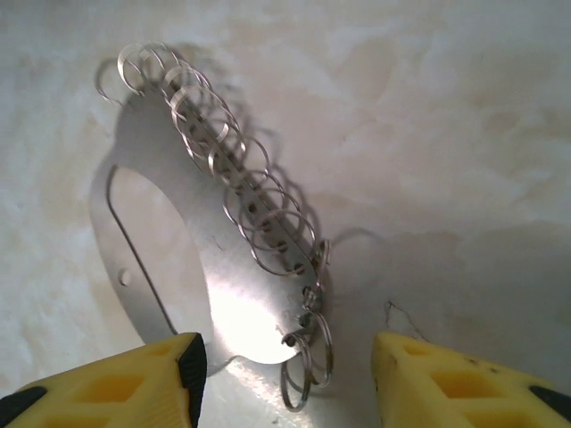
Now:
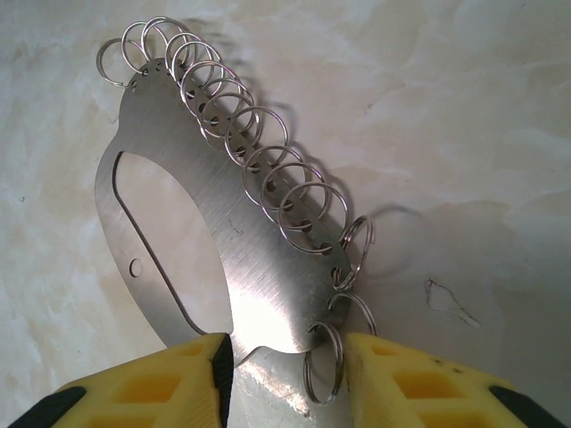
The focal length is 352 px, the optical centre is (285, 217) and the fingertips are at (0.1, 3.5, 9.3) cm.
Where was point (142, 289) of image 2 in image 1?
[130, 297]
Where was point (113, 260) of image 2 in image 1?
[104, 269]
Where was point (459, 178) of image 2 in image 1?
[420, 210]
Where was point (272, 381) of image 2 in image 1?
[246, 389]
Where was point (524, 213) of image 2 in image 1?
[474, 245]
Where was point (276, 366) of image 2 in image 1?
[250, 376]
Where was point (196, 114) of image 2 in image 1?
[185, 135]
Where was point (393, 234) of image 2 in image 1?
[358, 259]
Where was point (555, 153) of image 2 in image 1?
[504, 192]
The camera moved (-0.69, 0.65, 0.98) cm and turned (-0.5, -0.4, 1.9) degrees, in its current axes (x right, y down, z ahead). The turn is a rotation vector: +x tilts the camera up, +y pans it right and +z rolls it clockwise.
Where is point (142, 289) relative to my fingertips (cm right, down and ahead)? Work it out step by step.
Match in image 1: (130, 297)
Lens distortion: small
Without the rotation = (130, 297) rotated by (0.5, 0.4, -1.9) degrees = (136, 299)
Shift in y = 299 - 289 = 10 px
Pixels from centre = 299 - 217 = 82 px
Depth = (focal length * move down - pixels from centre * move ahead) / shift = (352 * 0.65 - 82 * 0.98) / 10 = (228.8 - 80.36) / 10 = 148.44 / 10 = 14.8 cm
Right of the camera = (x - centre x) * depth / focal length = (142 - 285) * 14.8 / 352 = -6.0 cm
Down from the camera = (y - centre y) * depth / focal length = (289 - 217) * 14.8 / 352 = 3.0 cm
Offset = (right, down, depth) - fingertips = (-6.0, 3.0, 14.8) - (0.1, 3.5, 9.3) = (-6.1, -0.5, 5.5) cm
Between the fingers? no
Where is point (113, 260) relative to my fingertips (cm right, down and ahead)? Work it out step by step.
Match in image 1: (104, 269)
Lens distortion: small, but there's too little parallax to triangulate reliably
Depth by eye ≈ 16.0 cm
Right of the camera = (x - centre x) * depth / focal length = (113 - 285) * 16.0 / 352 = -7.8 cm
Down from the camera = (y - centre y) * depth / focal length = (260 - 217) * 16.0 / 352 = 2.0 cm
Offset = (right, down, depth) - fingertips = (-7.8, 2.0, 16.0) - (0.1, 3.5, 9.3) = (-7.9, -1.5, 6.7) cm
Between the fingers? no
